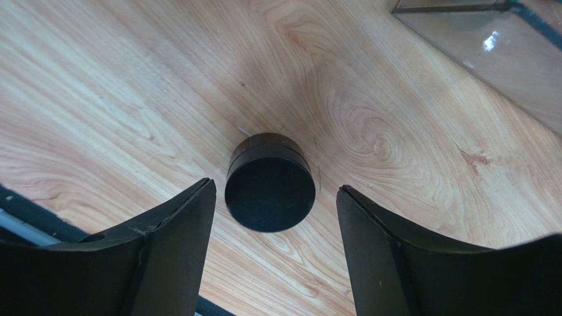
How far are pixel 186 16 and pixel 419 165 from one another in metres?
0.16

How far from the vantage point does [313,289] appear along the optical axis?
214 mm

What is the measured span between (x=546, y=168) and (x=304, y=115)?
166mm

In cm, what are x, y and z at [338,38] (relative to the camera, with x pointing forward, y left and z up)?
(14.1, -3.1, 5.9)

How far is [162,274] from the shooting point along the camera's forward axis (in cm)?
8.3

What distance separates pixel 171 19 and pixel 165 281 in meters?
0.11

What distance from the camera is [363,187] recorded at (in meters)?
0.18

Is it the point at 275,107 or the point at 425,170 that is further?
the point at 425,170

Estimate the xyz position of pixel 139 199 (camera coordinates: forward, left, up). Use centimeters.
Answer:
(17.1, 8.3, -2.6)

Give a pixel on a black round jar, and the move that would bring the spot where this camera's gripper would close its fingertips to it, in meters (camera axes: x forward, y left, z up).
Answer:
(269,188), offset (-0.013, 0.003, 0.002)

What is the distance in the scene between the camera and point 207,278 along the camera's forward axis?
20.2 cm

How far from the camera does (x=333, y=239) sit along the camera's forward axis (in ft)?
0.64

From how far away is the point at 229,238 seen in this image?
0.19m

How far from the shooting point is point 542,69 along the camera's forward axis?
15.5 cm

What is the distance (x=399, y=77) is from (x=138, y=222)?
141 millimetres

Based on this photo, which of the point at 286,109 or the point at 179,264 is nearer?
the point at 179,264

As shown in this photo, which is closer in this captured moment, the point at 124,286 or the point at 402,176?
the point at 124,286

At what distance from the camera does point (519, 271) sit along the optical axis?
0.132ft
